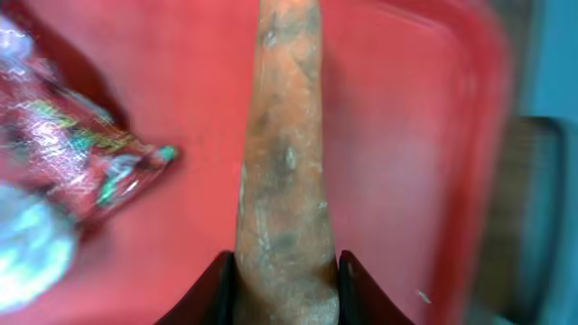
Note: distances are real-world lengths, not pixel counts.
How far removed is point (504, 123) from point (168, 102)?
0.210 meters

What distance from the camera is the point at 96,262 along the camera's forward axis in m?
0.131

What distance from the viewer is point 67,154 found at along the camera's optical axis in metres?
0.115

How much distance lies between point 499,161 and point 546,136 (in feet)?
0.147

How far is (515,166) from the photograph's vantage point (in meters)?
0.203

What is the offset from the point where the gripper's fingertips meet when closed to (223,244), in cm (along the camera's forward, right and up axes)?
(5.3, -3.2, -0.7)

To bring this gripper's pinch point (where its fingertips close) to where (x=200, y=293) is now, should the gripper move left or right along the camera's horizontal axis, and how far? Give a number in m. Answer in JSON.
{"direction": "left", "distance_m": 0.019}

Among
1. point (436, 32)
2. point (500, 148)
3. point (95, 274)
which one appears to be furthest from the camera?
point (500, 148)

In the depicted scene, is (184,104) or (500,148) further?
(500,148)

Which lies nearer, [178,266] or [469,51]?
[178,266]

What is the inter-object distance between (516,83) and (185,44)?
20.9cm

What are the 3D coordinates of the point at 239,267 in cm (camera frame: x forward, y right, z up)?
(8.0, -1.4, -2.9)

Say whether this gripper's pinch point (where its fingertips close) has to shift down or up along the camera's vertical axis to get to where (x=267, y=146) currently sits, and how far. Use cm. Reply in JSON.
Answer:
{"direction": "up", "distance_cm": 3.9}

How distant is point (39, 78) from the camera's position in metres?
0.112

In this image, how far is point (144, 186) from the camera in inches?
5.22

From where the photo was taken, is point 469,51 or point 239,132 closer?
point 239,132

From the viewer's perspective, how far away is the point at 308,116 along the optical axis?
8.7cm

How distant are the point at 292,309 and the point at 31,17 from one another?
0.479 ft

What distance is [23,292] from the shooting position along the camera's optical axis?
109mm

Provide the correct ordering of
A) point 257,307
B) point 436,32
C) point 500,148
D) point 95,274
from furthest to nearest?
point 500,148 → point 436,32 → point 95,274 → point 257,307

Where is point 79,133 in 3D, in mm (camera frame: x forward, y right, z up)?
(117, -84, 12)

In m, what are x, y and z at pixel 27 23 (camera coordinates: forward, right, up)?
(0.115, -0.104, 0.056)

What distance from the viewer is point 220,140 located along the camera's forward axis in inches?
5.59

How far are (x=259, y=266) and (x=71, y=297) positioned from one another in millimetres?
109

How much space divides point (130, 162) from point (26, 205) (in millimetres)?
39

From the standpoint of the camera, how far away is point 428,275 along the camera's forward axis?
0.189m

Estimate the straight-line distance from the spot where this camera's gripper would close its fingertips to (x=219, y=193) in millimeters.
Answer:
62
